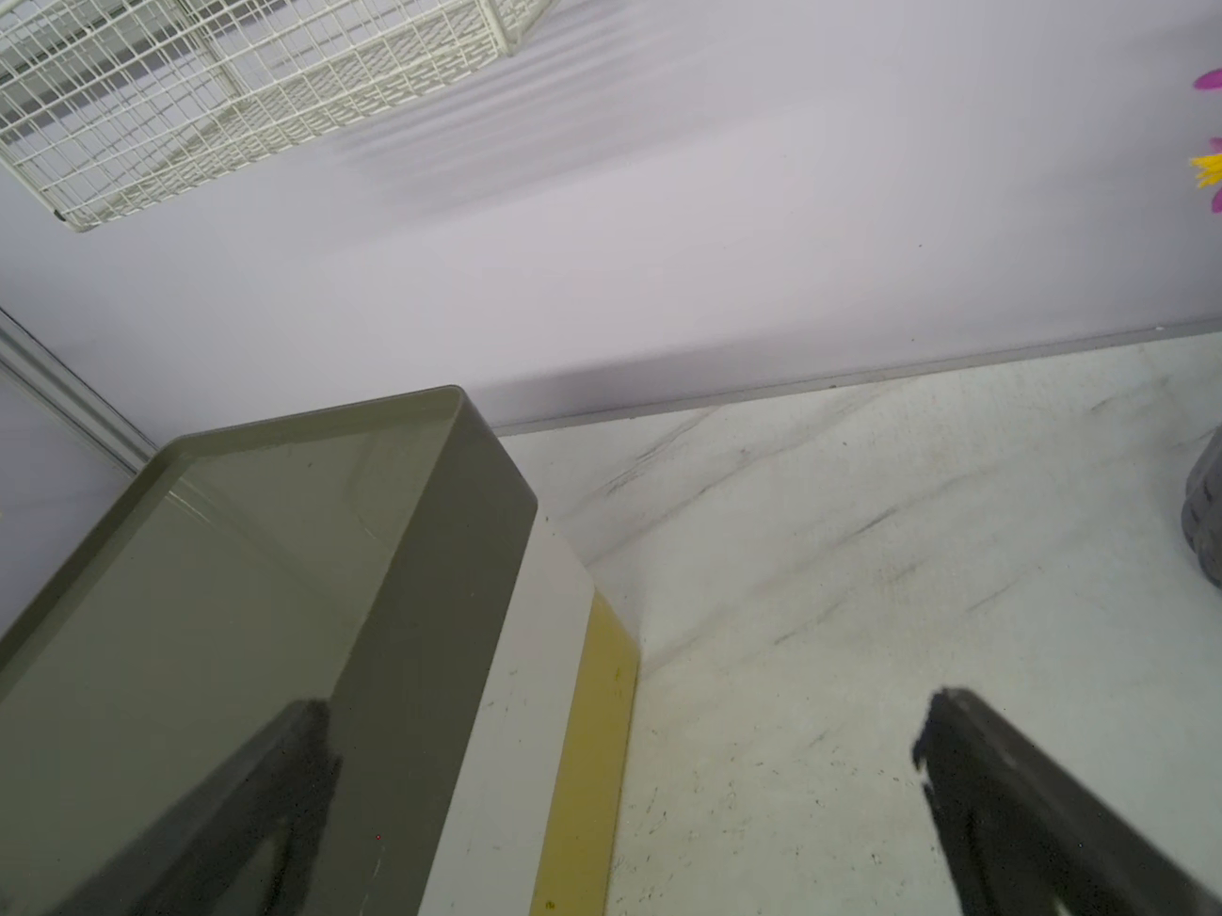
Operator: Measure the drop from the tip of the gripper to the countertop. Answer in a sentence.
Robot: The tool tip's height over the countertop is 10.4 in.
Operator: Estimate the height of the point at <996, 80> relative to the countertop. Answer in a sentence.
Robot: The point at <996, 80> is 7.0 in above the countertop.
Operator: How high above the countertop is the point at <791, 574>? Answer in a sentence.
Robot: Relative to the countertop, the height of the point at <791, 574> is 0.0 in.
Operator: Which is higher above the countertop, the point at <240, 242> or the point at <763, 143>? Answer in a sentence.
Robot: The one that's higher is the point at <240, 242>.
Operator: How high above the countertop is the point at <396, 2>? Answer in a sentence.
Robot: Relative to the countertop, the height of the point at <396, 2> is 12.8 in.
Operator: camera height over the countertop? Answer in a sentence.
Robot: The camera is 14.1 in above the countertop.
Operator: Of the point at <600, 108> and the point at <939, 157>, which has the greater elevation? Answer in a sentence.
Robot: Of the point at <600, 108> and the point at <939, 157>, the point at <600, 108> is higher.
